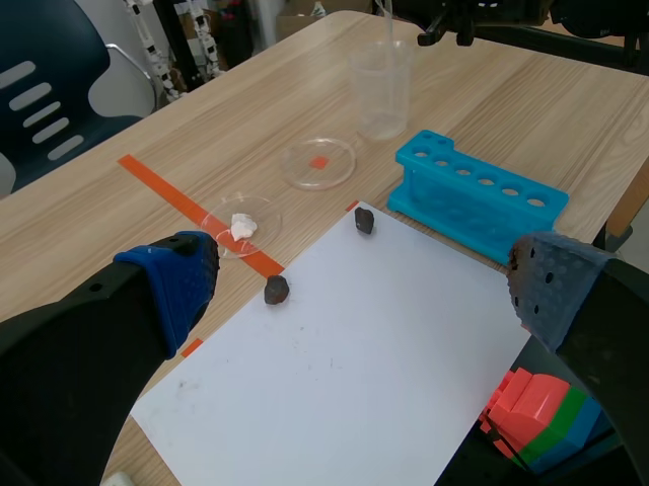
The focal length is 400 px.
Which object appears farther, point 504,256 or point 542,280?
point 504,256

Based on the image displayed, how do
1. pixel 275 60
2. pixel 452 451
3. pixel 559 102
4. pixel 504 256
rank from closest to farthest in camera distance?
pixel 452 451, pixel 504 256, pixel 559 102, pixel 275 60

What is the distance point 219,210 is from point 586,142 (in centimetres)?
44.2

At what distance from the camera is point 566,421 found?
0.278 m

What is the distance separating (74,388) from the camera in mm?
68

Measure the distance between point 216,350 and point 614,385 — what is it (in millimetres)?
313

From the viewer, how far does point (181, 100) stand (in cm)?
63.3

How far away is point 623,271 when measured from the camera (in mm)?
79

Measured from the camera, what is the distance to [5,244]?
0.462 m

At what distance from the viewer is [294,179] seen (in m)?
0.479

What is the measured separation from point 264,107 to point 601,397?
585 millimetres

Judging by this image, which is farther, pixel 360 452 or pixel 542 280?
pixel 360 452

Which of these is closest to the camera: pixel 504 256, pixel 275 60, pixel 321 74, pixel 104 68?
pixel 504 256

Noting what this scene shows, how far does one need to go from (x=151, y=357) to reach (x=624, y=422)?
101mm

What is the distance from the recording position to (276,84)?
0.634 meters

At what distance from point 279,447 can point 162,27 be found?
6.482 ft

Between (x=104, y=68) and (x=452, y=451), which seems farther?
(x=104, y=68)

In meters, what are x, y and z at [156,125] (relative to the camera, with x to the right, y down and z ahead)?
(-0.256, -0.188, 0.594)

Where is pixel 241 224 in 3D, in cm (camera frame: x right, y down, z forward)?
(-9.2, -2.8, 42.6)

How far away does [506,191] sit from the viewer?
363 mm

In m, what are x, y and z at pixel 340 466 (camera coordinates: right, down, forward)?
(0.009, 0.153, 0.280)

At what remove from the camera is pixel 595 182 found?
1.405ft

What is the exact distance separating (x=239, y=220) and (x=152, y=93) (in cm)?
180.4
